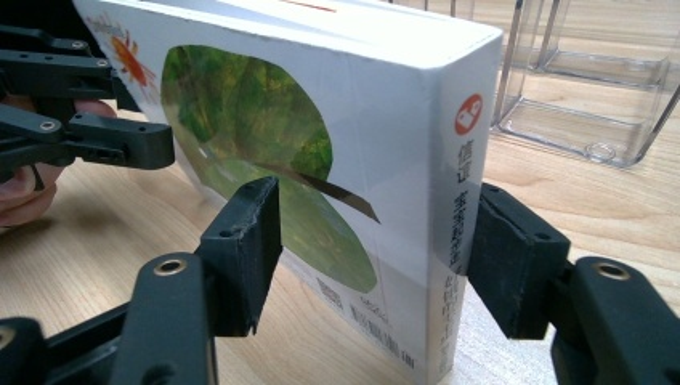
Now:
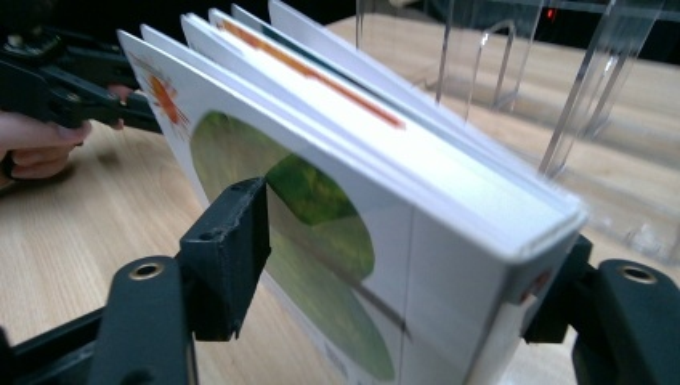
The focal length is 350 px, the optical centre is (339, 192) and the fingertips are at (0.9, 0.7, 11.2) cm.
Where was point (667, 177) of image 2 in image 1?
[616, 94]
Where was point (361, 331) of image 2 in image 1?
[340, 241]
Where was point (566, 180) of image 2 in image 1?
[524, 110]
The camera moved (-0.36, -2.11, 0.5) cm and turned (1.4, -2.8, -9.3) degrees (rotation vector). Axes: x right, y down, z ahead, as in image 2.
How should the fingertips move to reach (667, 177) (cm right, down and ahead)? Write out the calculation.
Same point in image 1: (616, 94)
Lens distortion: small
Corrected for the turn = (616, 94) rotated by (-1.4, 2.8, 9.3) degrees = (656, 148)
Disparity in y = 148 - 177 = -29 px
Pixels from centre = 148 - 192 = -44 px
Depth = (focal length * move down - pixels from centre * move ahead) / disparity = (350 * (-2.11) - (-44) * 0.5) / (-29) = (-738.5 - (-22)) / (-29) = -716.5 / (-29) = 24.7 cm
Right of the camera ≈ 23.4 cm
Down from the camera ≈ -1.1 cm
From the fingertips = (right, down, depth) - fingertips = (23.4, -1.1, 24.7) - (0.9, 0.7, 11.2) = (22.5, -1.8, 13.5) cm
Is that point where the fingertips would close? no
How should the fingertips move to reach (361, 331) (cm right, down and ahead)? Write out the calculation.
Same point in image 1: (340, 241)
Lens distortion: small
Corrected for the turn = (340, 241) rotated by (-1.4, 2.8, 9.3) degrees = (348, 251)
Disparity in y = 251 - 331 = -80 px
Pixels from centre = 251 - 192 = 59 px
Depth = (focal length * move down - pixels from centre * move ahead) / disparity = (350 * (-2.11) - 59 * 0.5) / (-80) = (-738.5 - 29.5) / (-80) = -768 / (-80) = 9.6 cm
Right of the camera = (x - centre x) * depth / focal length = (361 - 339) * 9.6 / 350 = 0.6 cm
Down from the camera = (y - centre y) * depth / focal length = (331 - 192) * 9.6 / 350 = 3.8 cm
From the fingertips = (right, down, depth) - fingertips = (0.6, 3.8, 9.6) - (0.9, 0.7, 11.2) = (-0.3, 3.1, -1.6) cm
Is that point where the fingertips would close? no
